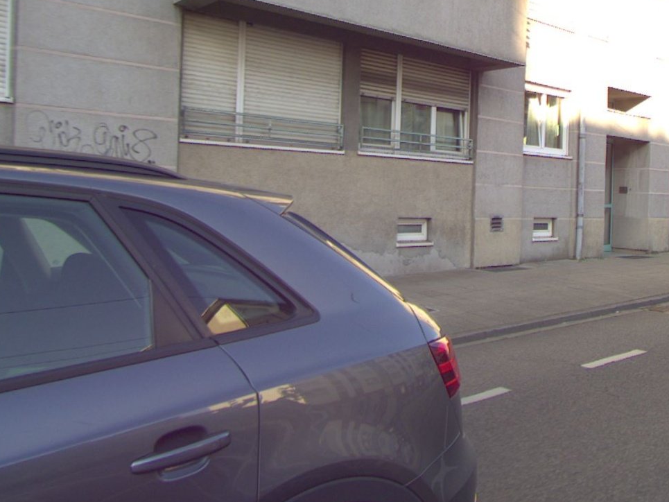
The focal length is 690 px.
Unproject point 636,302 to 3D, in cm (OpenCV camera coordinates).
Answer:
(404, 67, 901)

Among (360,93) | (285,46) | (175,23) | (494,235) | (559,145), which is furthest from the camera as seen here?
(559,145)

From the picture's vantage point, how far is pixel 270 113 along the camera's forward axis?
912 centimetres

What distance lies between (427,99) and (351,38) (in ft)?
5.95

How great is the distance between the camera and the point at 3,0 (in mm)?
7220

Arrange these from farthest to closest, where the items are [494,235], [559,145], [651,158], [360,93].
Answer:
[651,158] → [559,145] → [494,235] → [360,93]

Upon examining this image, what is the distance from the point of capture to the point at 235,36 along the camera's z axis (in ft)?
28.9

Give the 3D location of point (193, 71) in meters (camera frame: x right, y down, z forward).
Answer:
(-1.73, -2.14, 8.53)

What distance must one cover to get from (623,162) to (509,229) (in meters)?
5.29

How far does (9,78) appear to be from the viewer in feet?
24.0

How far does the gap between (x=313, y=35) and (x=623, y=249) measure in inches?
384

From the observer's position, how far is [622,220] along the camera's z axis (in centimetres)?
1578

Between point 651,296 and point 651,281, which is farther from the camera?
point 651,281

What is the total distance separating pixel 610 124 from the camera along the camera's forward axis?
14.0 metres

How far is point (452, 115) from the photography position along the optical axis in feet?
38.3

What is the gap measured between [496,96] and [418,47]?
1954mm

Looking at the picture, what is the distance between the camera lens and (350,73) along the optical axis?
9861 millimetres

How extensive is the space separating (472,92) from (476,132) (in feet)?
2.18

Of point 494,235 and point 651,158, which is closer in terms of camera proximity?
point 494,235

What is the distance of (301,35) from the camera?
940cm

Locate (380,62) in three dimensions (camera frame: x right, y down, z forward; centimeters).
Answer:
(71, -275, 1027)

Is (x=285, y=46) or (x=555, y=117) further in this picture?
(x=555, y=117)

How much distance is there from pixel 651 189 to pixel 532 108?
13.8 feet
